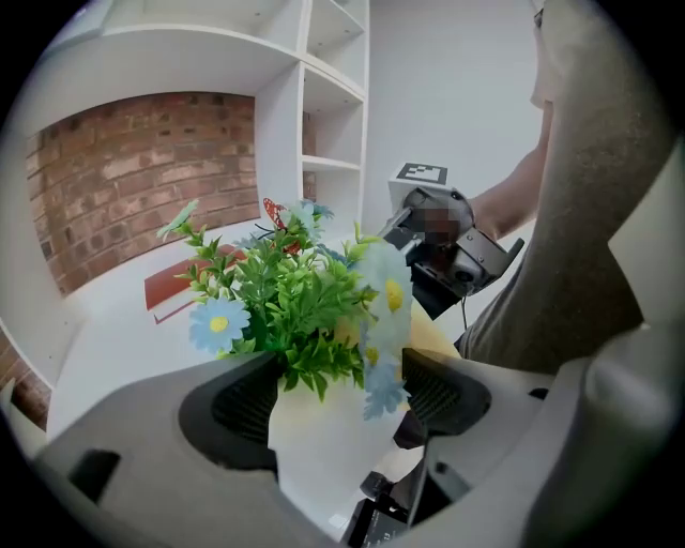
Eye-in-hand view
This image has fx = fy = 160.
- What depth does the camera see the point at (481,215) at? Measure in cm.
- 13.5 cm.
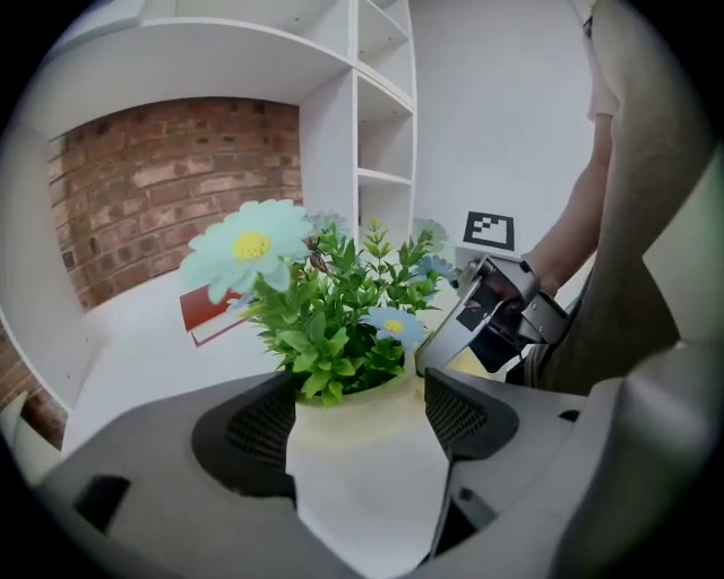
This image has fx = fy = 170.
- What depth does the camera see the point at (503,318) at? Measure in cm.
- 15.7 cm.
